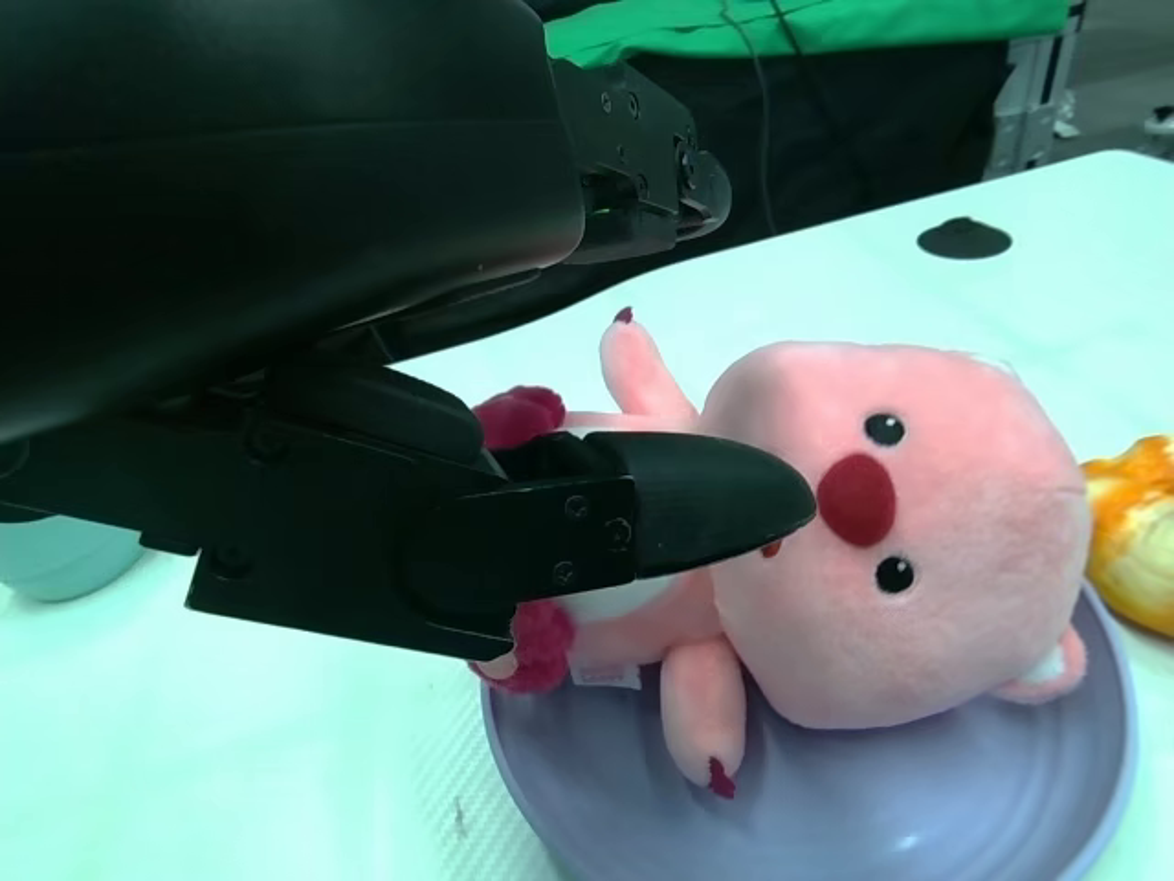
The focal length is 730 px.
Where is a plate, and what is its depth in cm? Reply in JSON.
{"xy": [984, 790], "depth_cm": 21.4}
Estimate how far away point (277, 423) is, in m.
0.082
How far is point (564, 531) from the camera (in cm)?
10.0
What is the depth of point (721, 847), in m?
0.214
